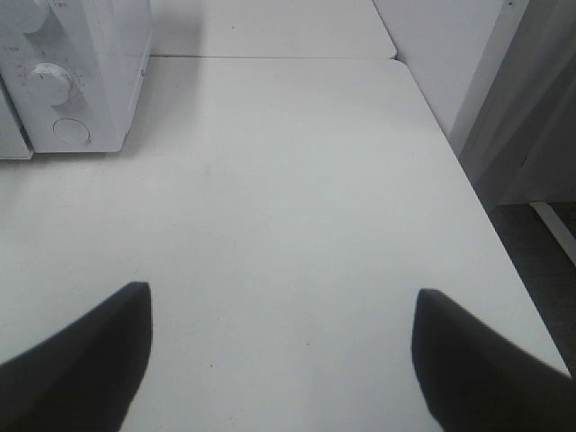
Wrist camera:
Question: Ignoring left-right and up-down, how far ahead of the fingers along the tool axis is the round button at (70, 130)?
a: 10.2 inches
b: 32.1 inches
c: 21.9 inches
d: 14.9 inches
Answer: d: 14.9 inches

Question: What horizontal-and-vertical displacement aligns the gripper with the knob at (50, 83)?
a: left 8.4 inches / up 0.9 inches
b: right 8.4 inches / down 0.9 inches
c: right 8.4 inches / up 0.9 inches
d: left 8.4 inches / down 0.9 inches
Answer: a: left 8.4 inches / up 0.9 inches

Question: State the lateral offset of the round button at (70, 130) with respect to the gripper tips.
a: right 8.8 inches
b: left 8.8 inches
Answer: b: left 8.8 inches

Question: find the forward offset of the knob at (50, 83) from the fingertips along the tool axis
a: 28.7 inches
b: 62.0 inches
c: 13.3 inches
Answer: c: 13.3 inches

